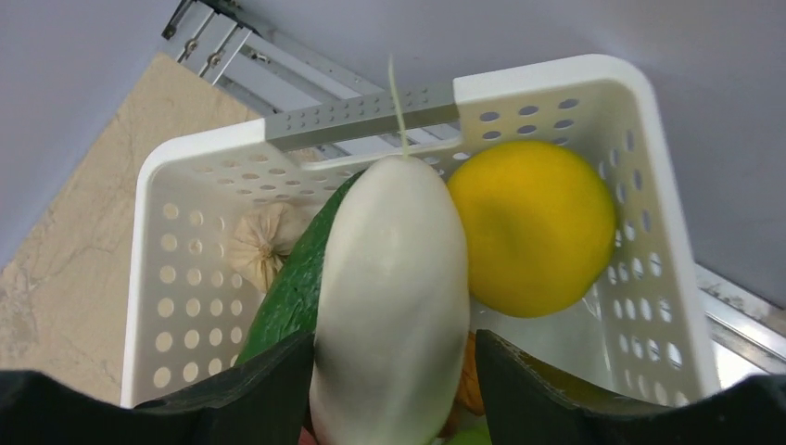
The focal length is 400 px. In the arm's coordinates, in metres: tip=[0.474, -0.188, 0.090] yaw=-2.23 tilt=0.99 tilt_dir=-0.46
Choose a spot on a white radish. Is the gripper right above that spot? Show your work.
White radish: at (394, 296)
Spot straight below the gripper: (393, 327)
Error right in the image ≈ 0.007 m
Error up in the image ≈ 0.009 m
Image right, in the arm's axes = (cos(yaw), sin(yaw)) = (cos(-2.23), sin(-2.23)) = (-0.612, -0.790)
Image up, in the arm's axes = (-sin(yaw), cos(yaw)) = (0.790, -0.612)
Move = error right × image right + error up × image up = 0.007 × (-0.612, -0.790) + 0.009 × (0.790, -0.612) = (0.003, -0.011) m
New position = tip + move = (0.474, -0.188) + (0.003, -0.011) = (0.477, -0.199) m
Distance to move = √(0.003² + (-0.011)²) = 0.011 m
Lined up (within 0.02 m)? 0.011 < 0.02, so yes
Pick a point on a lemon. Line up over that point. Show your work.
Lemon: at (530, 195)
Spot straight below the gripper: (393, 327)
Error right in the image ≈ 0.051 m
Error up in the image ≈ 0.047 m
Image right, in the arm's axes = (cos(yaw), sin(yaw)) = (cos(-2.23), sin(-2.23)) = (-0.612, -0.790)
Image up, in the arm's axes = (-sin(yaw), cos(yaw)) = (0.790, -0.612)
Move = error right × image right + error up × image up = 0.051 × (-0.612, -0.790) + 0.047 × (0.790, -0.612) = (0.006, -0.069) m
New position = tip + move = (0.474, -0.188) + (0.006, -0.069) = (0.480, -0.257) m
Distance to move = √(0.006² + (-0.069)²) = 0.069 m
Lined up to begin with (within 0.02 m)? 0.069 ≥ 0.02, so no
